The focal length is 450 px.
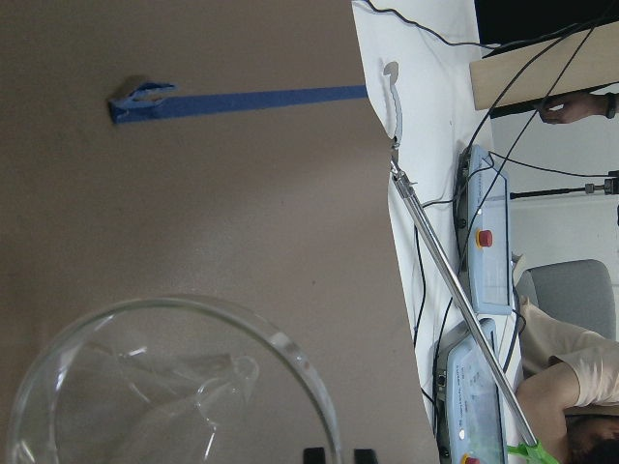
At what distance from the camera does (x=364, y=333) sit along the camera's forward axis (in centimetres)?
33.9

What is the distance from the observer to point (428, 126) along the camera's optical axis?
2.304 ft

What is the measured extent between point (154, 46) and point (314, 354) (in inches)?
7.90

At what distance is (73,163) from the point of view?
18.0cm

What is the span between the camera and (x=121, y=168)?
196 millimetres

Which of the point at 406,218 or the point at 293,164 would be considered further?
the point at 406,218

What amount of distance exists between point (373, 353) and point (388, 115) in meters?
0.356

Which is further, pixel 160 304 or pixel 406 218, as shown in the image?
pixel 406 218

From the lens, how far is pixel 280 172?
0.276 metres

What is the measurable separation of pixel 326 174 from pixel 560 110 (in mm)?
1167

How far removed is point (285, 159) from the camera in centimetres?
28.1

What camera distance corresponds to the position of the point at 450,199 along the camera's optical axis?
0.757 meters

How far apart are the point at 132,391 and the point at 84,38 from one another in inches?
5.91

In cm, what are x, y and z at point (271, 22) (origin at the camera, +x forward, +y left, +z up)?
(27.6, 2.4, 13.0)

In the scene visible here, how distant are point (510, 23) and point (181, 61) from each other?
100.0cm

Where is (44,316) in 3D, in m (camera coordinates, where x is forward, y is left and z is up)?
(0.168, 0.100, -0.031)

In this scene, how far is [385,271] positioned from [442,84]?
0.506 metres

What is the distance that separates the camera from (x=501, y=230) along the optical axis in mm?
875

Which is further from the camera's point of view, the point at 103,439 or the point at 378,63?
the point at 378,63

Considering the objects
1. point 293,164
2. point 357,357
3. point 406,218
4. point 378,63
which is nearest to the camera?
point 293,164

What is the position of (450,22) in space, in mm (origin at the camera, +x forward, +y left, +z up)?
(800, -250, 378)

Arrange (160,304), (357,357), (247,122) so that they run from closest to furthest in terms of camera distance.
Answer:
(160,304) < (247,122) < (357,357)

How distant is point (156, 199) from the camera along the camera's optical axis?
20.8cm
